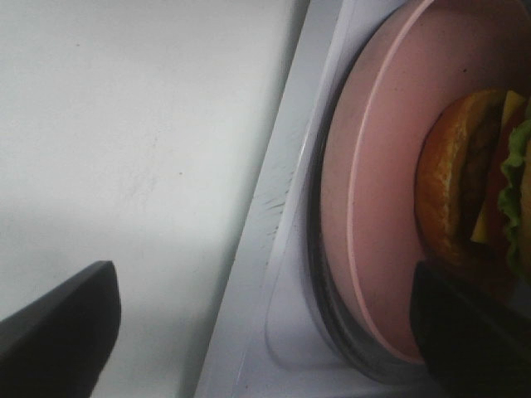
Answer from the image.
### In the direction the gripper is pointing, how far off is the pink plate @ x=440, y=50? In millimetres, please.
about 151 millimetres

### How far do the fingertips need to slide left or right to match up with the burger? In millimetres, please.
113 millimetres to the right

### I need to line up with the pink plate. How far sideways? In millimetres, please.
104 millimetres to the right

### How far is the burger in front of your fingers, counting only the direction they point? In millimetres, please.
about 104 millimetres

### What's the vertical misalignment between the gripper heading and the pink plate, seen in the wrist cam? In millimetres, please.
58 millimetres up

